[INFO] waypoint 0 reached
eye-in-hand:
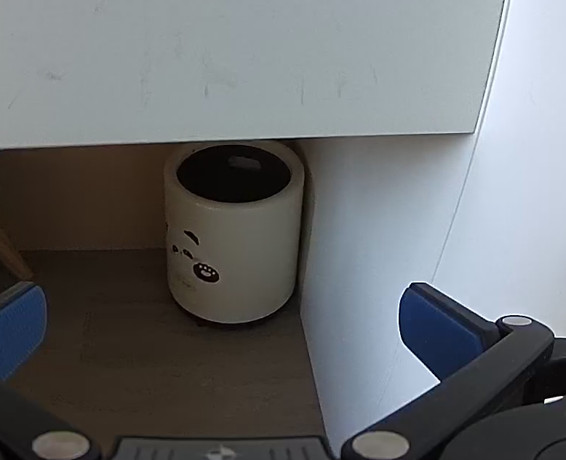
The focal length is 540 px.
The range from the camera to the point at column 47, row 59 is 30 centimeters.
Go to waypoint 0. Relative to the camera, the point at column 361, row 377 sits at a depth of 67 centimeters.
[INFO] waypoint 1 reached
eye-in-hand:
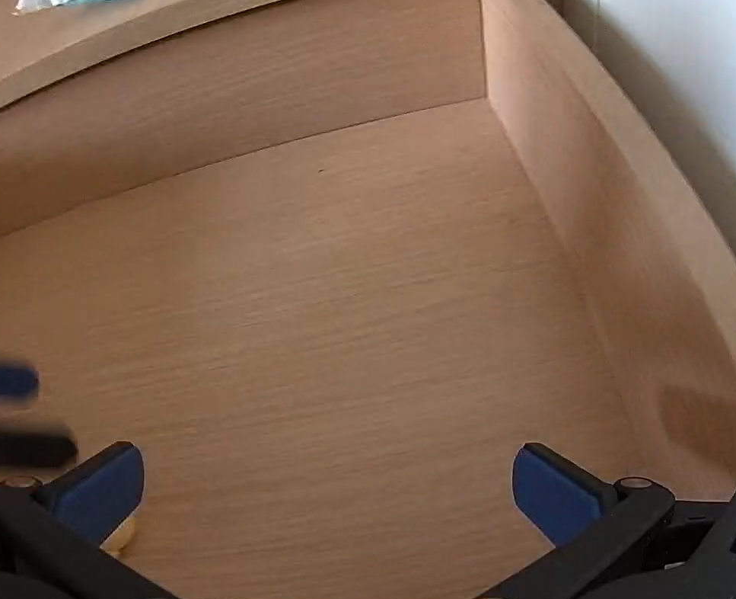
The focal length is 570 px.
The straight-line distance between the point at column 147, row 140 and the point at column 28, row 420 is 18 centimeters.
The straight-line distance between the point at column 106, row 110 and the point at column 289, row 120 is 11 centimeters.
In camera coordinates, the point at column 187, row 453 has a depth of 24 centimeters.
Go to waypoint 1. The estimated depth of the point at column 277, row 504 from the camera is 22 centimeters.
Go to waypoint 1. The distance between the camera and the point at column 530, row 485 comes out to 12 centimeters.
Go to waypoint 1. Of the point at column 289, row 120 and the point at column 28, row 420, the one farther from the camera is the point at column 289, row 120.
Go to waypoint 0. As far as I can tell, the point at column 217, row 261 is 85 centimeters from the camera.
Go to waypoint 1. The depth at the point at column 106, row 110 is 30 centimeters.
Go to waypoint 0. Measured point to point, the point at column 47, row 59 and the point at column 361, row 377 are 53 centimeters apart.
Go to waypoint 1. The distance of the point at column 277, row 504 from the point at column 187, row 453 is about 5 centimeters.
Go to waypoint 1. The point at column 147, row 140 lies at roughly 32 centimeters from the camera.
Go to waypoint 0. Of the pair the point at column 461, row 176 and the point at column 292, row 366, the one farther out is the point at column 292, row 366.
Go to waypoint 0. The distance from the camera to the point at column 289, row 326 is 99 centimeters.
